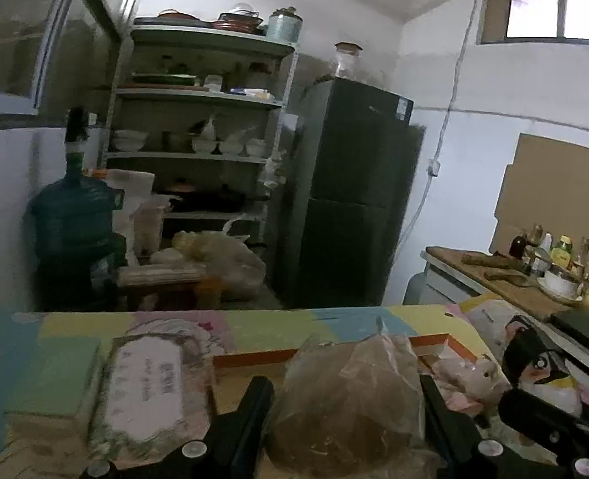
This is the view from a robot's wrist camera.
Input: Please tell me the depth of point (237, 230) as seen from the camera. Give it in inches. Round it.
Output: Around 82 in.
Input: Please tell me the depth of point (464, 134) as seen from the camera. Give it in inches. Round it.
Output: Around 69 in.
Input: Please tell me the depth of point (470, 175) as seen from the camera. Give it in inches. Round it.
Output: Around 68 in.
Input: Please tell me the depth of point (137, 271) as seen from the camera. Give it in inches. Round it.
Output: Around 37 in.
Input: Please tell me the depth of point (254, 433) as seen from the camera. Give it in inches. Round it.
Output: Around 3 in.
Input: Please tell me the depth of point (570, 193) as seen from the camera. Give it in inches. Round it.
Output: Around 44 in.
